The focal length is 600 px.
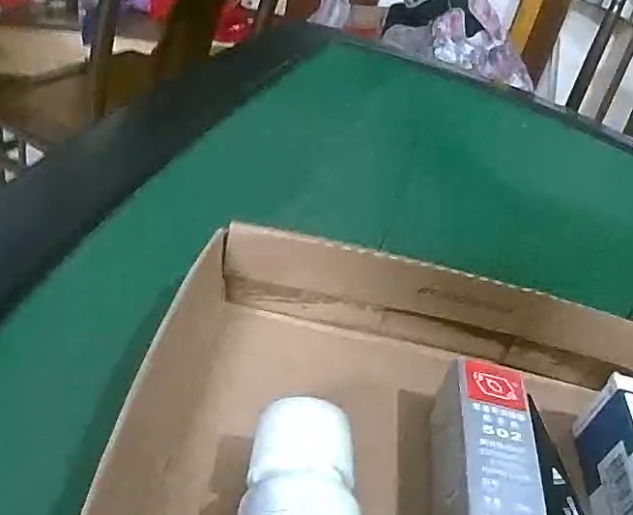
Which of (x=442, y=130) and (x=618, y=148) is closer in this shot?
(x=442, y=130)

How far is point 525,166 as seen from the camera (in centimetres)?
43.7

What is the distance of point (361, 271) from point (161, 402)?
3.77 inches

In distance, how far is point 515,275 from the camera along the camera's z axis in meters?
0.301

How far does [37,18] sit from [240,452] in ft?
7.047

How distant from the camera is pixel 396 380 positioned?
0.723 feet

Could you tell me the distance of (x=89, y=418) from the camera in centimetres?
17.7

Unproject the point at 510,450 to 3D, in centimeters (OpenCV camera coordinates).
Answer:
(5.9, 5.7, 16.5)

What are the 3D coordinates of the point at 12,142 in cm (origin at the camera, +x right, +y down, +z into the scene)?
(-57.0, -24.3, 101.3)

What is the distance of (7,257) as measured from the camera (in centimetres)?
22.8

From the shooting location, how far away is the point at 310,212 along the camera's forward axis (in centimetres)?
30.6

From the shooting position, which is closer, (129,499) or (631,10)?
(129,499)

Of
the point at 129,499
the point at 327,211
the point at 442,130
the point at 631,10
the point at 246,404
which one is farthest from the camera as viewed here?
the point at 631,10

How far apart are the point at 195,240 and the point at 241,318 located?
55mm

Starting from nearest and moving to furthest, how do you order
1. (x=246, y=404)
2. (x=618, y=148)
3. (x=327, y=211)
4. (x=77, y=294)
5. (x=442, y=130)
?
(x=246, y=404)
(x=77, y=294)
(x=327, y=211)
(x=442, y=130)
(x=618, y=148)

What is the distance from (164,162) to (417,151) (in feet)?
0.577

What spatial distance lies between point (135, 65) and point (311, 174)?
2.537 ft

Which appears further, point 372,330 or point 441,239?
point 441,239

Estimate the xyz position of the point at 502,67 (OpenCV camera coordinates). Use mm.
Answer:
(535, -588, 1656)

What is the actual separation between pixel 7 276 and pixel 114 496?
4.95 inches

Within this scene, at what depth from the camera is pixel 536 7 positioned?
176.6 centimetres

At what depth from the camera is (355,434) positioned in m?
0.194

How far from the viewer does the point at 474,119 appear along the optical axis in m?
0.495
